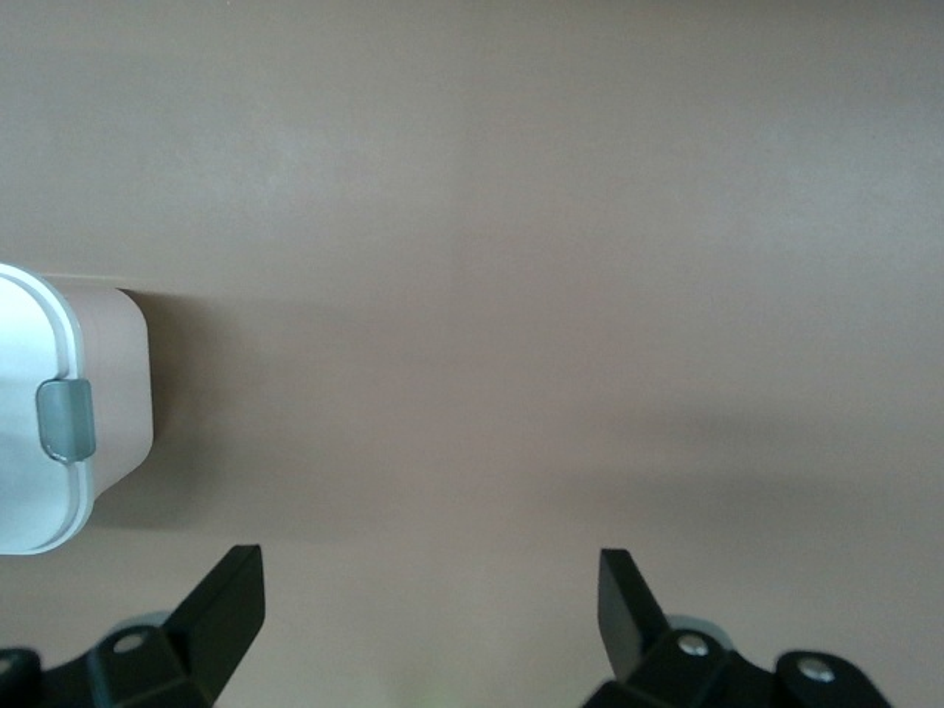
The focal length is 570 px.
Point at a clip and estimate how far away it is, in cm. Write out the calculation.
Pixel: (64, 418)
Endpoints: (62, 379), (69, 464)
Apparent size = √((69 - 62)² + (464 - 379)²) = 85 px
Real size ≈ 6.5 cm
Distance from the camera = focal length · real size / apparent size = 570 · 6.5 / 85 = 43.6 cm
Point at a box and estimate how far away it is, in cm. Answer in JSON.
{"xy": [31, 443], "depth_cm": 42.9}
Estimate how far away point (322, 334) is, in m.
0.575
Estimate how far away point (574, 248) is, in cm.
55.1
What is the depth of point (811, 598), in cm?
60.2
